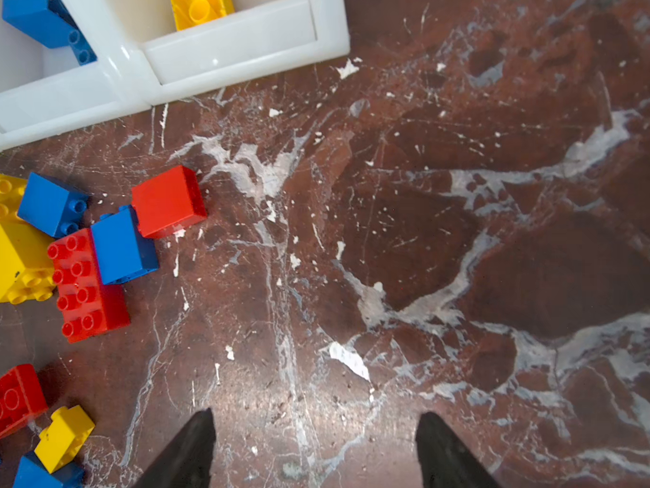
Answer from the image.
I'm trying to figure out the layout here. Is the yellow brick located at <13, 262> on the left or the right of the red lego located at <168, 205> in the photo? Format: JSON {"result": "left"}
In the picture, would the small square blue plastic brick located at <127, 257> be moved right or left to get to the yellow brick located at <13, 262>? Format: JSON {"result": "left"}
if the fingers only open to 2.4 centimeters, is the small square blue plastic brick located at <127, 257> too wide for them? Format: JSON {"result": true}
